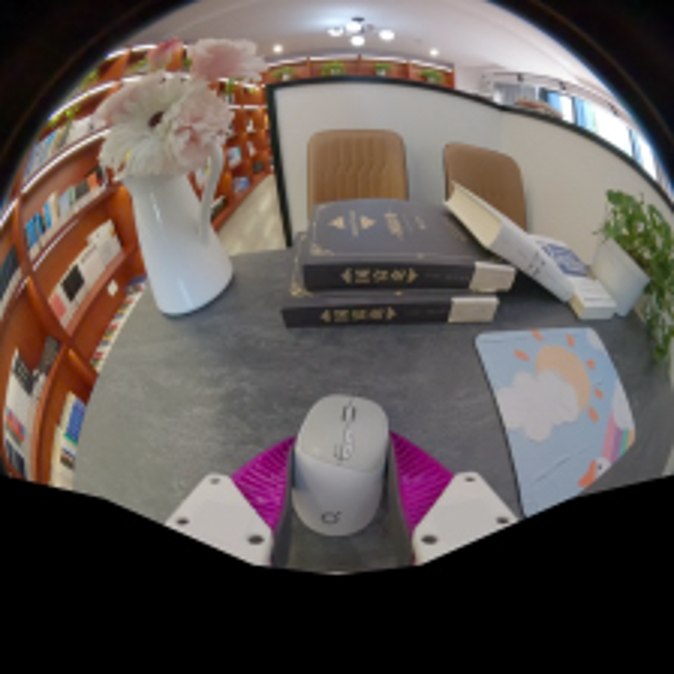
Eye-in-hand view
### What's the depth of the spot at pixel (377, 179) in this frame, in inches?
37.7 in or so.

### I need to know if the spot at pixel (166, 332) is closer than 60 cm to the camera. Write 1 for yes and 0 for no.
1

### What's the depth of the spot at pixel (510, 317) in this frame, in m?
I'd say 0.273 m.

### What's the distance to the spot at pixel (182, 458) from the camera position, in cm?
I'd say 17.9 cm.

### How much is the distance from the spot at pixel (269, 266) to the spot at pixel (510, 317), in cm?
Looks like 33.2 cm.

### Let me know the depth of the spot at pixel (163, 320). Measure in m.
The spot at pixel (163, 320) sits about 0.300 m away.

